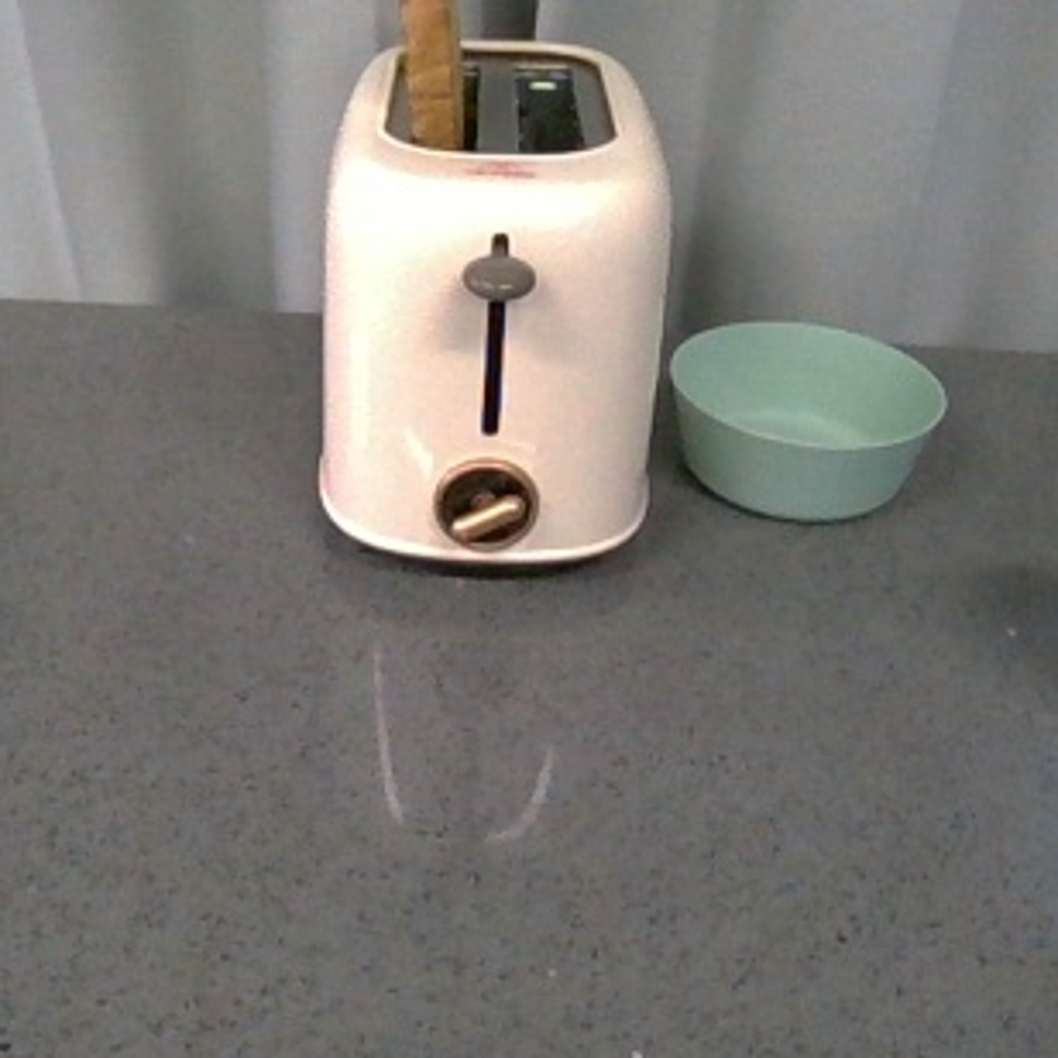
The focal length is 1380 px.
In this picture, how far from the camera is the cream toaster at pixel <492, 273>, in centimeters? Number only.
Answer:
46.1
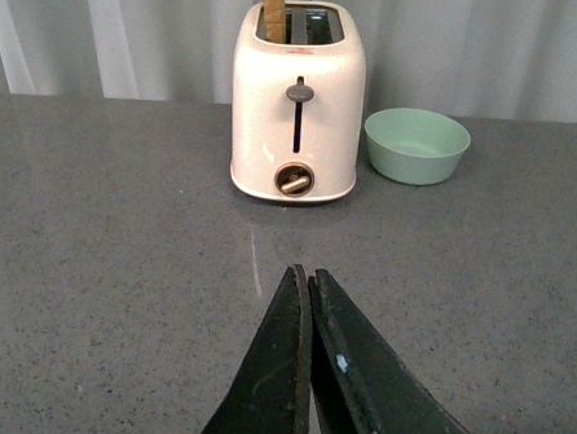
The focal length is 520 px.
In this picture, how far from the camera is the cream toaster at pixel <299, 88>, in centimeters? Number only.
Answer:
44.6
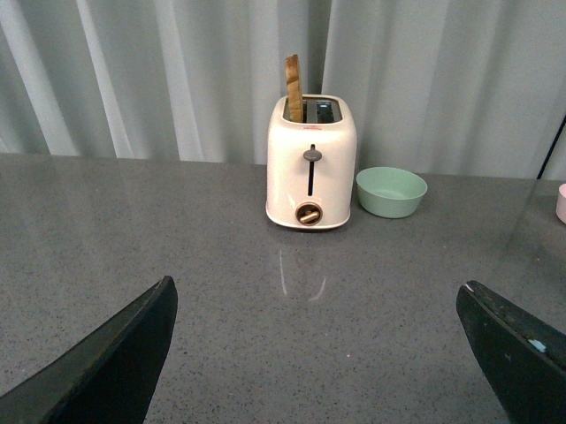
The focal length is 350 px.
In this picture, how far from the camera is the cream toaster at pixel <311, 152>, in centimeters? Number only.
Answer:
45.9
